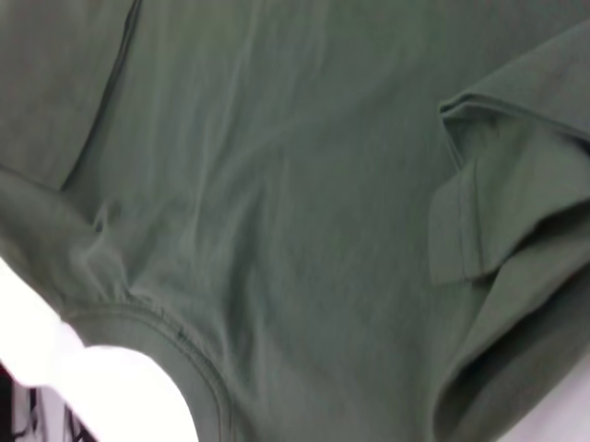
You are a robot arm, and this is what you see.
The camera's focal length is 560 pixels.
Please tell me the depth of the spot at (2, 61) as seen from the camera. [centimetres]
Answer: 50.3 cm
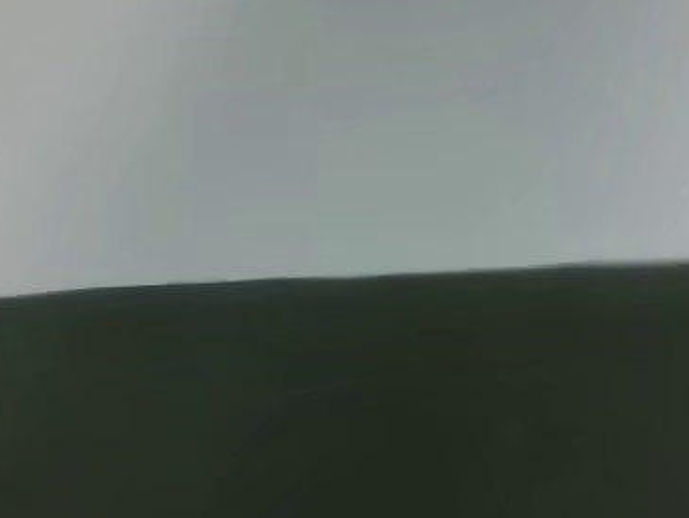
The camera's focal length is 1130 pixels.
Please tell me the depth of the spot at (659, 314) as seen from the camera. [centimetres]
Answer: 46.7 cm
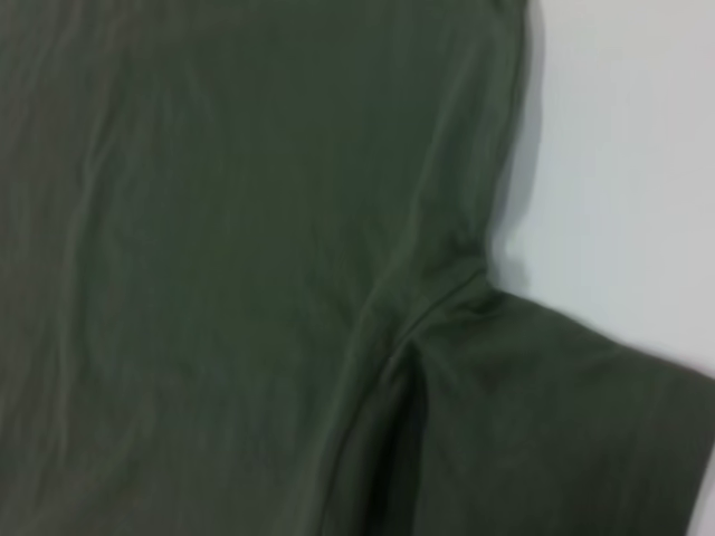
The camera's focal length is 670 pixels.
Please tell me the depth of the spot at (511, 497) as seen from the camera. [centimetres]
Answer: 23.6 cm
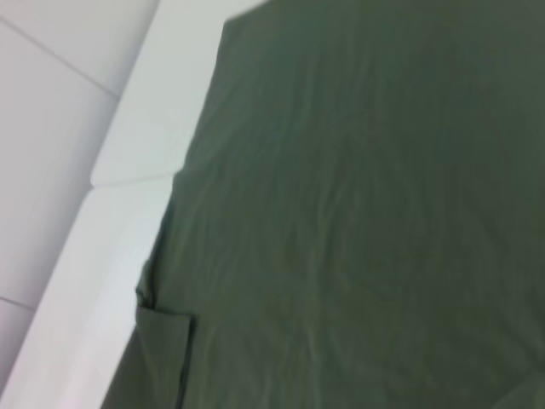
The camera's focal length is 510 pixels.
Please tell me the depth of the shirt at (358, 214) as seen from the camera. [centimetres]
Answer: 43.7 cm
